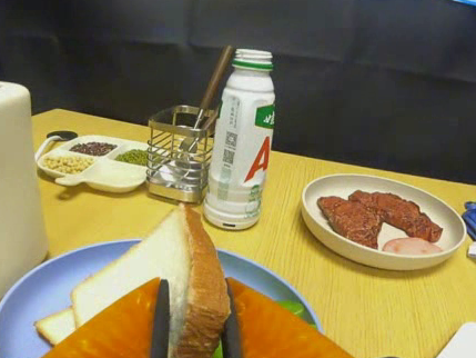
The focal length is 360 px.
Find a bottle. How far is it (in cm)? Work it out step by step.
Location: (241, 142)
Edges: (215, 135), (271, 145)
Size in the image = sqrt((271 - 215)^2 + (145 - 135)^2) = 57 px
Physical size ≈ 5.6 cm
Distance from the camera = focal length * physical size / size in the image = 360 * 5.6 / 57 = 35.4 cm
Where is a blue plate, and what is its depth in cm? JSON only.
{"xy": [28, 304], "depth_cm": 19.1}
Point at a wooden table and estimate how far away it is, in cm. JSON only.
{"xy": [384, 304], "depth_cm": 24.4}
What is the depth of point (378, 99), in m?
0.62
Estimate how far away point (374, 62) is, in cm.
60.2
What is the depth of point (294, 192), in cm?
47.6
